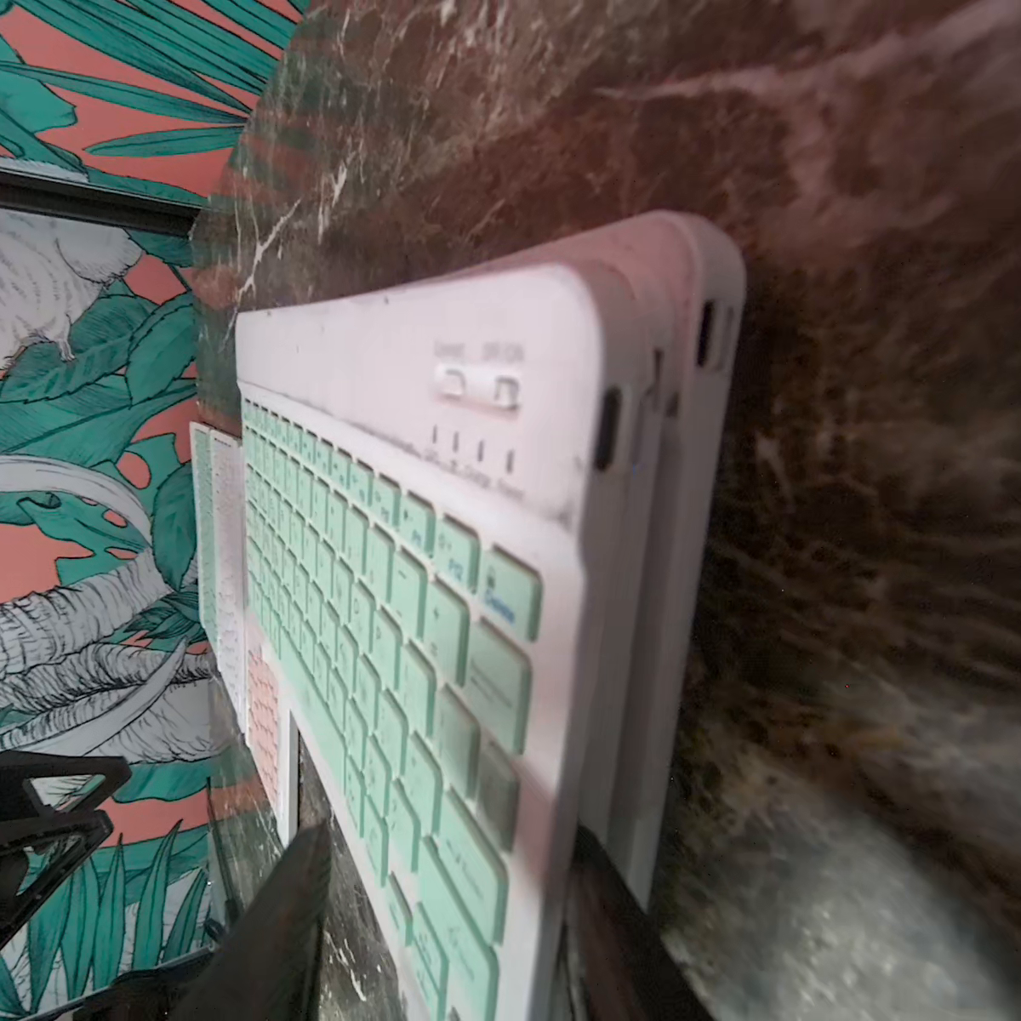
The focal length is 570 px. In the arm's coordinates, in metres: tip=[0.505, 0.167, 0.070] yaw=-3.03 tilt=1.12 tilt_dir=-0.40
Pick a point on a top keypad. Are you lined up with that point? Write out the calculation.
Top keypad: at (377, 618)
Spot straight below the gripper: (484, 836)
Offset right in the image ≈ -0.048 m
Offset up in the image ≈ 0.029 m
Image right, in the arm's axes = (cos(yaw), sin(yaw)) = (cos(-3.03), sin(-3.03)) = (-0.994, -0.111)
Image up, in the arm's axes = (-sin(yaw), cos(yaw)) = (0.111, -0.994)
Move = offset right × image right + offset up × image up = -0.048 × (-0.994, -0.111) + 0.029 × (0.111, -0.994) = (0.051, -0.023) m
Target = tip + move = (0.505, 0.167) + (0.051, -0.023) = (0.556, 0.144) m
Length of the move = √(0.051² + (-0.023)²) = 0.056 m
Lined up (within 0.02 m)? 0.056 ≥ 0.02, so no
